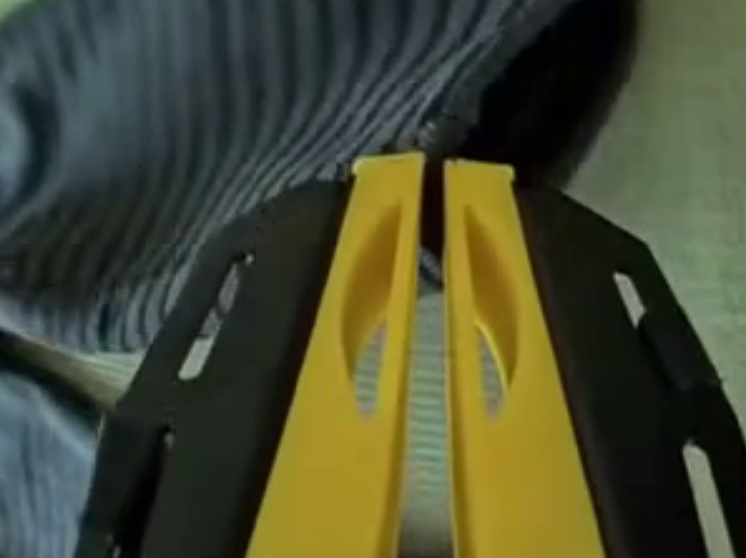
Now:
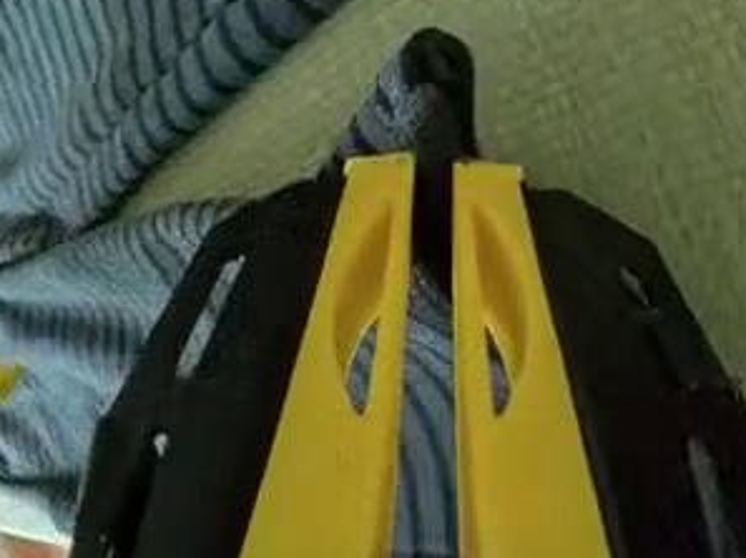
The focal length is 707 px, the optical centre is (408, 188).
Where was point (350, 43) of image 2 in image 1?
hidden
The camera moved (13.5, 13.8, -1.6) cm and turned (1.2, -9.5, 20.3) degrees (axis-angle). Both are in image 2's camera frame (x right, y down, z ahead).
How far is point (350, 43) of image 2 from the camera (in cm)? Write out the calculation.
Match in image 1: hidden, so can't triangulate
Estimated depth ≈ 24.4 cm
